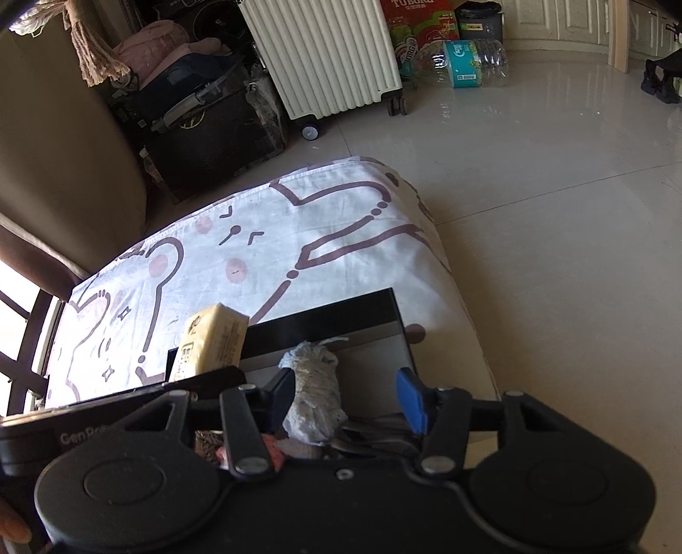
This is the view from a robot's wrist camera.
How far off is the box near (341, 315) from whoever took this picture?
The depth is 23.5 cm.
In this picture, how far from the camera is the tiled floor near (554, 213)?
That's 49.4 cm.
Tell me how far into the scene the white ribbed suitcase near (328, 51) sits, measured from the camera.
About 65.2 cm from the camera.
